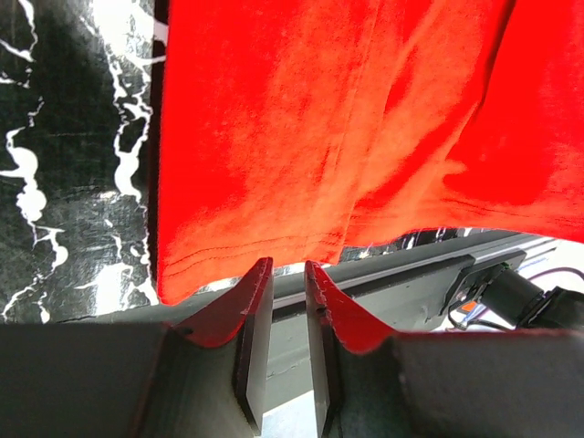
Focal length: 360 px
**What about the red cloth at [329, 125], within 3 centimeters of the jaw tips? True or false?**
False

